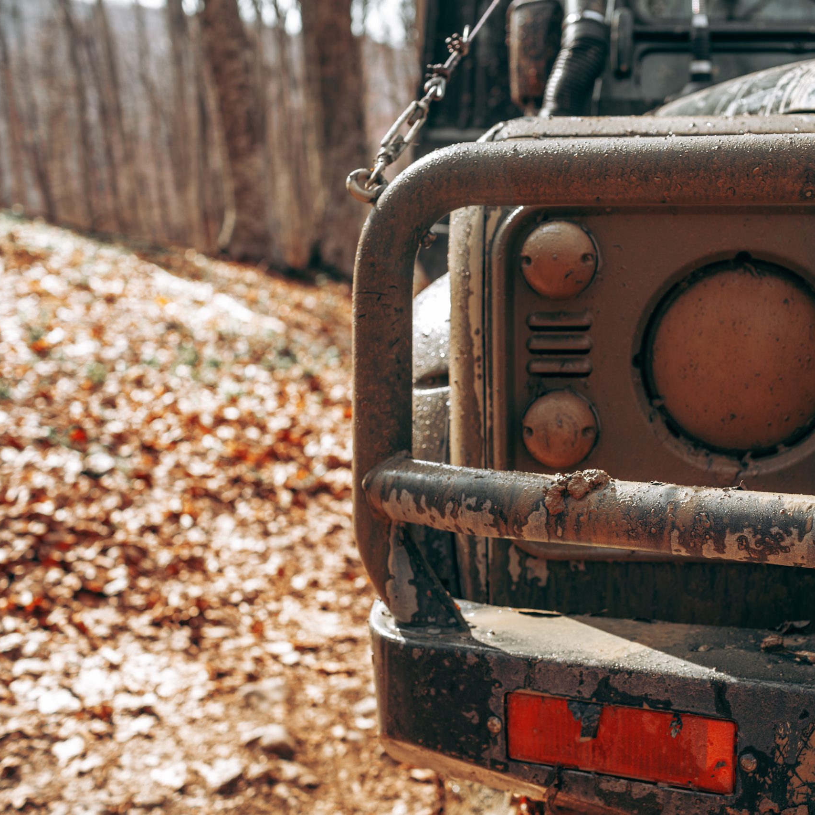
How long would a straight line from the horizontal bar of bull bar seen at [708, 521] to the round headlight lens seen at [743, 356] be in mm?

About 236 millimeters.

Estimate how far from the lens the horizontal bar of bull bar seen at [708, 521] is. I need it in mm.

About 902 millimeters.

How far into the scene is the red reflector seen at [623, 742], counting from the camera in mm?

About 1001 millimeters.

